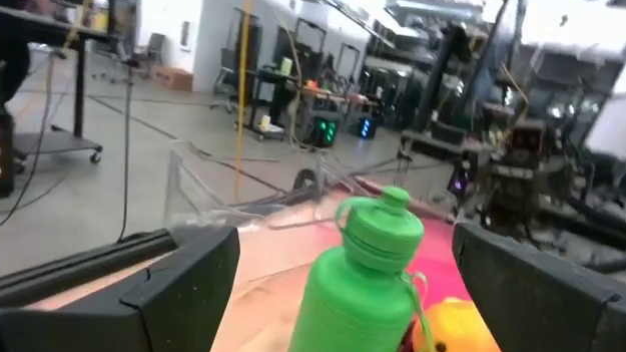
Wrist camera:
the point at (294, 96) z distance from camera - 477 centimeters
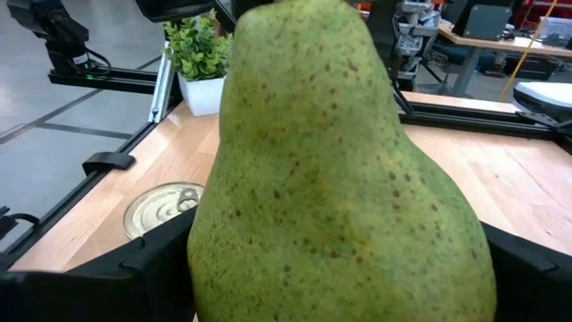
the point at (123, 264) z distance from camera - 6 centimeters
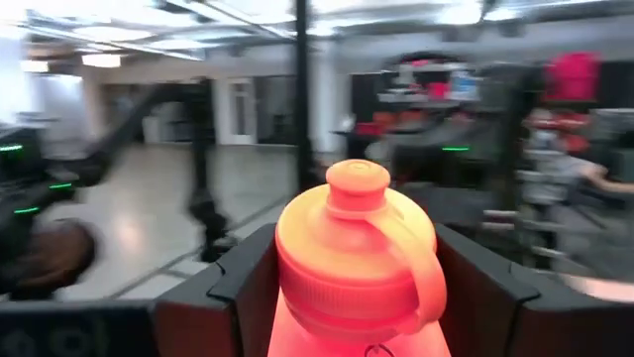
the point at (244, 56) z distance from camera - 511 centimeters
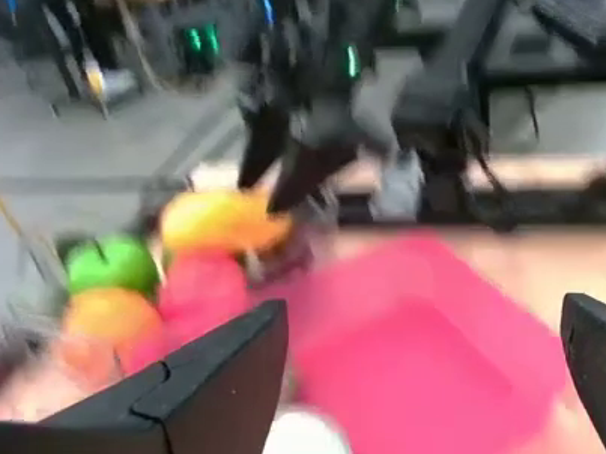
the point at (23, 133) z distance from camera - 405 centimeters
